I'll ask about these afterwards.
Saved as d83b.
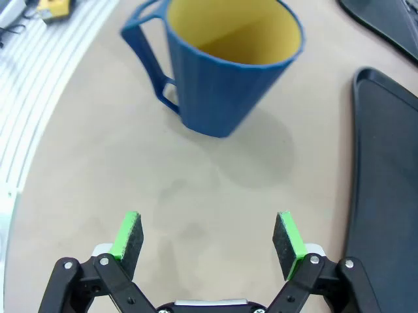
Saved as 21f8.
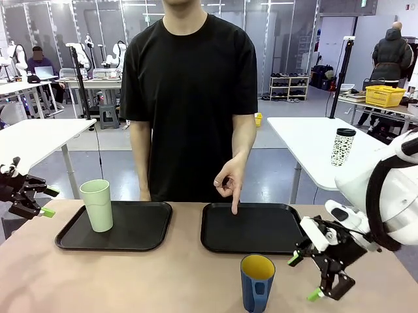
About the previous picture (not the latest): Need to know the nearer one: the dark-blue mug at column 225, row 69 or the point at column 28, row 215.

Pretty sure it's the dark-blue mug at column 225, row 69.

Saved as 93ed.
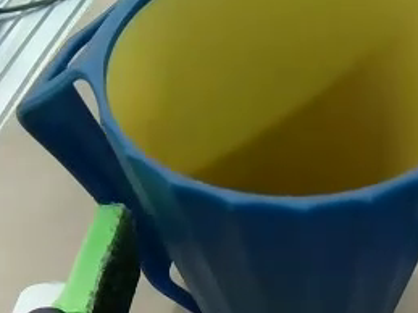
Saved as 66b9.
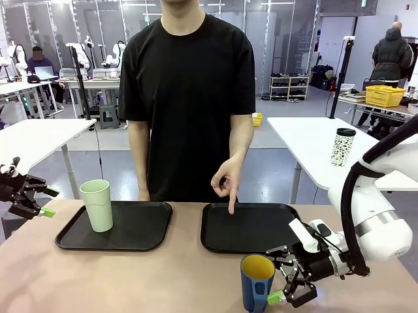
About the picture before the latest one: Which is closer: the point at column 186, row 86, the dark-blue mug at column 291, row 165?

I'd say the point at column 186, row 86.

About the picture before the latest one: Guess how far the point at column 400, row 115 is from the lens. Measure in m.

The point at column 400, row 115 sits about 0.142 m away.

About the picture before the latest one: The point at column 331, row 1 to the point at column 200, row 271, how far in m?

It comes to 0.072 m.

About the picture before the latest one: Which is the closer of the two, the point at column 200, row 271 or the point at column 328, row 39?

Should be the point at column 200, row 271.

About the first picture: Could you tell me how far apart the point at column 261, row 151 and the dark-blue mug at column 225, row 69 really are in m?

0.130 m

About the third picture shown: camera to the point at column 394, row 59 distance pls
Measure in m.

Roughly 0.136 m.

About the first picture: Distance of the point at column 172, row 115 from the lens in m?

Depth: 0.219 m.

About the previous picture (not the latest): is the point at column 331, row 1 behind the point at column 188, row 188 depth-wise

yes

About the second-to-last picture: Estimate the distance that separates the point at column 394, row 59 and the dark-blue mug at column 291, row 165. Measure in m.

They're about 0.053 m apart.

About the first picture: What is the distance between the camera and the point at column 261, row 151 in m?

I'd say 0.221 m.

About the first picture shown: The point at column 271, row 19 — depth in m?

Somewhere near 0.129 m.

